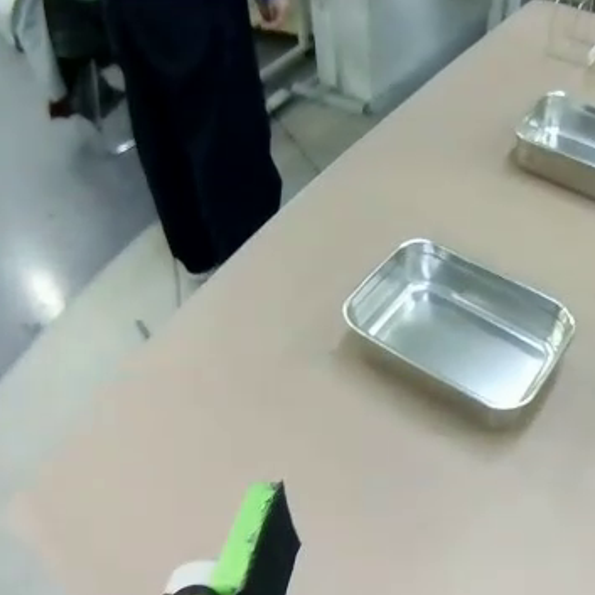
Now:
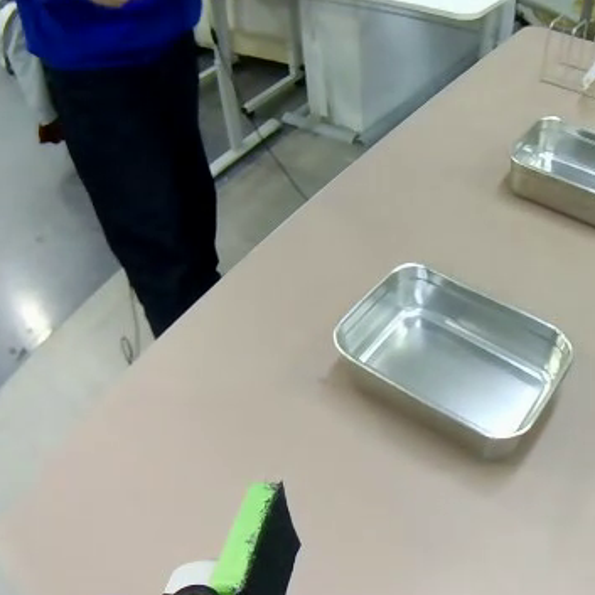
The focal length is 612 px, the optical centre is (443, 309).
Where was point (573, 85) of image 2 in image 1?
[580, 59]
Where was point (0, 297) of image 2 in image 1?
[13, 273]
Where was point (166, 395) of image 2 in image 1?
[181, 369]
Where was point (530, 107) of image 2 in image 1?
[536, 81]
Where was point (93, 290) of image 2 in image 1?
[106, 263]
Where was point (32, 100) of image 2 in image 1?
[42, 77]
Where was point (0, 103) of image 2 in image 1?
[9, 80]
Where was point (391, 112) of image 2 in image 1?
[400, 82]
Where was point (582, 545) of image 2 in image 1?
[581, 512]
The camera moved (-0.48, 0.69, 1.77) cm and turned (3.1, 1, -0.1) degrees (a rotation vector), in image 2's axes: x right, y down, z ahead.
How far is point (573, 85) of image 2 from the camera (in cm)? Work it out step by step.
Match in image 1: (580, 59)
Lens distortion: too large to triangulate
Depth ≈ 94.6 cm
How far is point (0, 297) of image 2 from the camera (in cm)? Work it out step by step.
Match in image 1: (13, 273)
Lens distortion: too large to triangulate
Depth ≈ 172.0 cm
